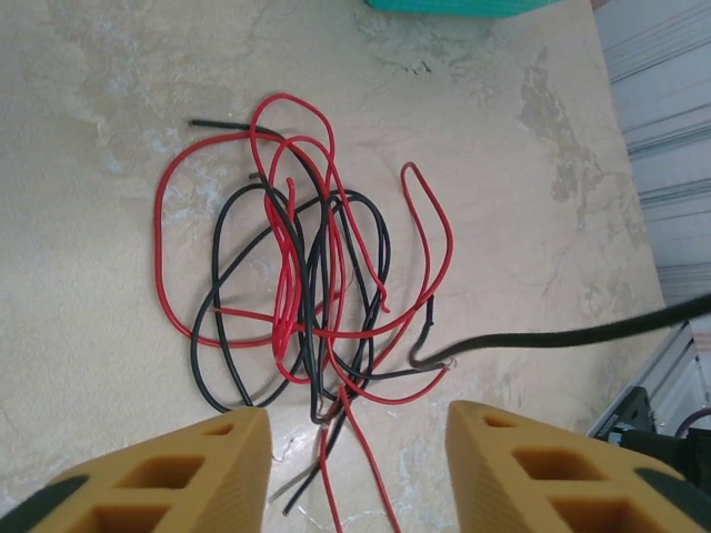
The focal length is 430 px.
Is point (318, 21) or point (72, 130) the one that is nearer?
point (72, 130)

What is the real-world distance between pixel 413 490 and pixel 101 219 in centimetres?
25.5

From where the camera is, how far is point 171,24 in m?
0.230

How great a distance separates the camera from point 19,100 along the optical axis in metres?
0.187

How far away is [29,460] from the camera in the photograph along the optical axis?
6.92 inches

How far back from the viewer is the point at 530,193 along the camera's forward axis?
16.60 inches

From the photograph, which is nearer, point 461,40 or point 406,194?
point 406,194

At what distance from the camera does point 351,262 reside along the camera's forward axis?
0.283 metres

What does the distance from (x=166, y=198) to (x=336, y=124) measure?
124 mm

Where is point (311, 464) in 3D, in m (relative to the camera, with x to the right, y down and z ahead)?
(-0.023, 0.117, 0.251)

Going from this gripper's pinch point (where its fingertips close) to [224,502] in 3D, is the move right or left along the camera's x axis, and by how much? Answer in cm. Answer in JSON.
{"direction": "left", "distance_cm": 1.9}

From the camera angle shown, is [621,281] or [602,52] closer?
[621,281]

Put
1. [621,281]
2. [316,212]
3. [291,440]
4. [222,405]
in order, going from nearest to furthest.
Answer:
[222,405] → [291,440] → [316,212] → [621,281]

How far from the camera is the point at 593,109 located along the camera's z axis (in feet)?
1.735

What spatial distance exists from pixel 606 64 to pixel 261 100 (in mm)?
593

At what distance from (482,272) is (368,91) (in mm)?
172

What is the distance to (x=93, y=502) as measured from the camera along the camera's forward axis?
0.058m

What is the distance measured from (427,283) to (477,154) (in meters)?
0.144

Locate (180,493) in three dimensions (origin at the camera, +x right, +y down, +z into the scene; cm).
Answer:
(-2.4, 3.2, 6.0)

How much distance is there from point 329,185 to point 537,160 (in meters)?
0.272

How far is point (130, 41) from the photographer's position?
0.217 m

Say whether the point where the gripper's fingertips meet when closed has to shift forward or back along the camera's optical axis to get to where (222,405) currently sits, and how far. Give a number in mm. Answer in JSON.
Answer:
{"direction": "forward", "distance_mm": 131}

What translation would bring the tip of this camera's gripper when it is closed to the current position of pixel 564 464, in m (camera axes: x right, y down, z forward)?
(0.034, -0.002, -0.024)

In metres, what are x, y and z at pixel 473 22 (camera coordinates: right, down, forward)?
(0.114, -0.223, 0.397)

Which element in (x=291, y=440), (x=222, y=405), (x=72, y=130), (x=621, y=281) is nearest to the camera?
(x=72, y=130)

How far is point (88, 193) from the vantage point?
199 mm

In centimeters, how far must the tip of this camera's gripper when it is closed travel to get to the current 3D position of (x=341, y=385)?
17.5
